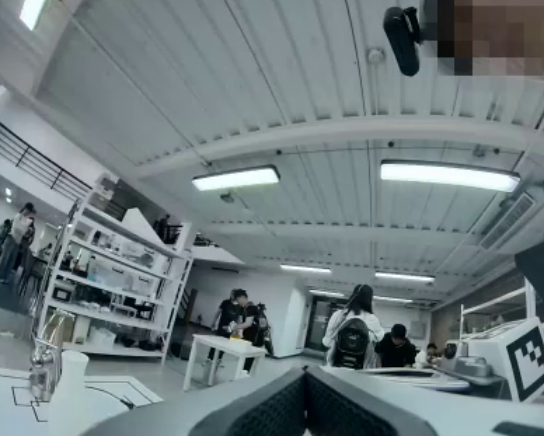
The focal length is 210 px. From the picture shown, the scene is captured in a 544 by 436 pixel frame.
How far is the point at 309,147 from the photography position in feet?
7.21

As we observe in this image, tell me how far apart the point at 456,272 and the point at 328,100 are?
4.63m

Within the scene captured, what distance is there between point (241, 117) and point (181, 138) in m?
0.93

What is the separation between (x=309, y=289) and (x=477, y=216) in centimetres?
423.9

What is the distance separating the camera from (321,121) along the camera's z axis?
1.85m

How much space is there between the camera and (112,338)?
2254 mm

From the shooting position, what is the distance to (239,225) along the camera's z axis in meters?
4.28

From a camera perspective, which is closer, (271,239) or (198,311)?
(271,239)

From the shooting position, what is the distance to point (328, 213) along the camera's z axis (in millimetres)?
3201

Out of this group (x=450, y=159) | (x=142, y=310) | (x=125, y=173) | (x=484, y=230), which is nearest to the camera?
(x=450, y=159)

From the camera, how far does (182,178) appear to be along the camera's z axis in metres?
3.31

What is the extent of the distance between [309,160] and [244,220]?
216.4 cm

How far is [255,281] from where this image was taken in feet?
17.18

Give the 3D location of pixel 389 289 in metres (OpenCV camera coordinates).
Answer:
(3.009, 1.774, 4.707)

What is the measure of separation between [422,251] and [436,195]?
168.7 centimetres

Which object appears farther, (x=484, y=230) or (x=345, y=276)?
(x=345, y=276)

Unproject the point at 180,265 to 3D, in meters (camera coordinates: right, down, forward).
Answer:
(-1.703, 0.828, 3.724)

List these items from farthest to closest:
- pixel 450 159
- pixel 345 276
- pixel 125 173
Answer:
pixel 345 276 → pixel 125 173 → pixel 450 159

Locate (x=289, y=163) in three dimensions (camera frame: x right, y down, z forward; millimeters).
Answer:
(197, -643, 2491)

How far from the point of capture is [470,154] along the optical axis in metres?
1.50

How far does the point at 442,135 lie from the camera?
1.37 meters

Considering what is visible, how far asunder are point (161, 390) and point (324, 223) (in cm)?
333.1

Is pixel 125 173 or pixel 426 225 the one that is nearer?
pixel 426 225
